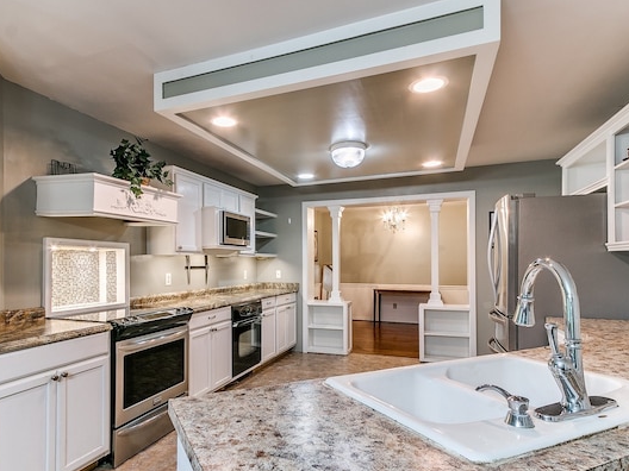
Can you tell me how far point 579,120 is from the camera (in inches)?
132

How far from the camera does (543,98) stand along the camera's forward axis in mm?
2854

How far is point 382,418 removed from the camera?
0.96 m

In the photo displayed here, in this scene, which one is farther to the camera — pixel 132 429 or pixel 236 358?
pixel 236 358

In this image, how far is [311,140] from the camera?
3261 millimetres

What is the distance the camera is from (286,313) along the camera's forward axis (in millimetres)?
5031

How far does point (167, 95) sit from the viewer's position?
230cm

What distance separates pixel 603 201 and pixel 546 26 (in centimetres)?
150

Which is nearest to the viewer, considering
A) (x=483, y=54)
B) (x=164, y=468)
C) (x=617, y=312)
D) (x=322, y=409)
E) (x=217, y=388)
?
(x=322, y=409)

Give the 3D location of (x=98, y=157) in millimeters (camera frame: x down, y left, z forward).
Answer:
(-639, 1781, 3023)

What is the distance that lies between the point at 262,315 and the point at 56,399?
101 inches

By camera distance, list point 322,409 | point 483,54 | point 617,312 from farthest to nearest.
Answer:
point 617,312 → point 483,54 → point 322,409

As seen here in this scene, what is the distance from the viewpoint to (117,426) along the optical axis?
2257 millimetres

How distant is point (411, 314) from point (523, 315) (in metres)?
7.11

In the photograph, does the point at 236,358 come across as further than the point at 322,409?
Yes

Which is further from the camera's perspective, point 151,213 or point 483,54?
point 151,213

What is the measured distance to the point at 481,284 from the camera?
4.75 metres

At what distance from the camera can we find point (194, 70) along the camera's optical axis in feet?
7.31

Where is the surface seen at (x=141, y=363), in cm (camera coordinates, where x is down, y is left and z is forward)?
(87, 118, 244)

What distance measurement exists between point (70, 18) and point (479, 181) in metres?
4.39

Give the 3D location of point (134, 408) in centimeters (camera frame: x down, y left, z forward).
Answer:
(115, 120, 238)

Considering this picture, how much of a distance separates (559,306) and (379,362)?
2.49m

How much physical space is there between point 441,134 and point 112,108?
8.46 feet
